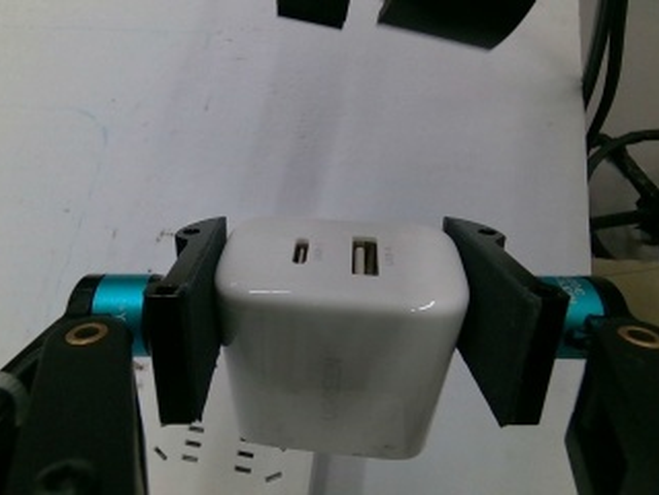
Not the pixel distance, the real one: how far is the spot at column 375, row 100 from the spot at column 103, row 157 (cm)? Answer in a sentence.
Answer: The spot at column 375, row 100 and the spot at column 103, row 157 are 18.3 centimeters apart.
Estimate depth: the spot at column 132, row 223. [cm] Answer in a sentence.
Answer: From the lens, the spot at column 132, row 223 is about 27.0 centimeters away.
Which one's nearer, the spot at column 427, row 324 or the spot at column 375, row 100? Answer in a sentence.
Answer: In this photo, of the spot at column 427, row 324 and the spot at column 375, row 100, the one closer to the camera is the spot at column 427, row 324.
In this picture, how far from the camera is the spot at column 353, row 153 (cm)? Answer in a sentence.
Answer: In camera coordinates, the spot at column 353, row 153 has a depth of 28.0 centimeters.
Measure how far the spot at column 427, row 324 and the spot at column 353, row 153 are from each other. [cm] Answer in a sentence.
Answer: The distance of the spot at column 427, row 324 from the spot at column 353, row 153 is about 21.5 centimeters.
